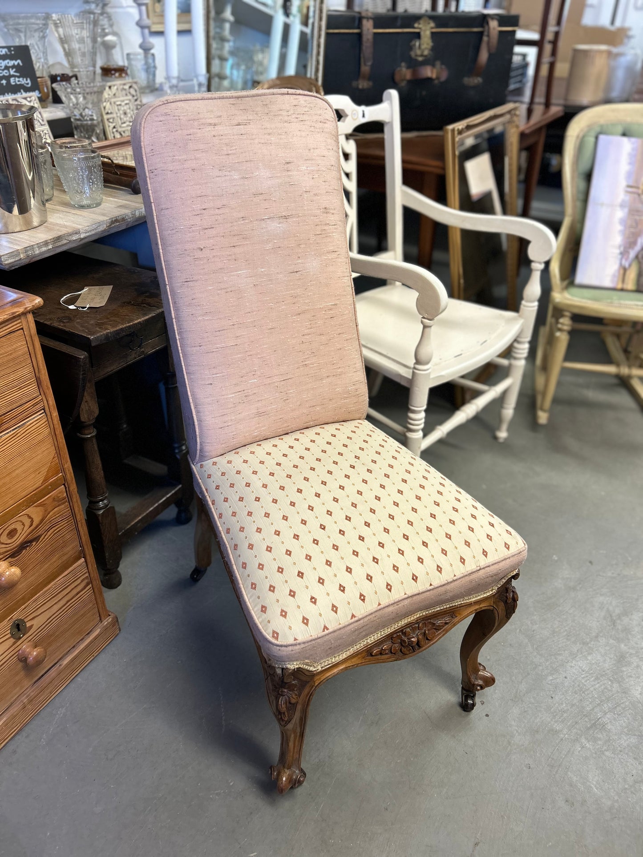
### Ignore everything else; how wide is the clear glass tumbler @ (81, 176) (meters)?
0.08

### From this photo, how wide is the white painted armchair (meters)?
0.48

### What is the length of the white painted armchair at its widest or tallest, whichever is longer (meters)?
0.81

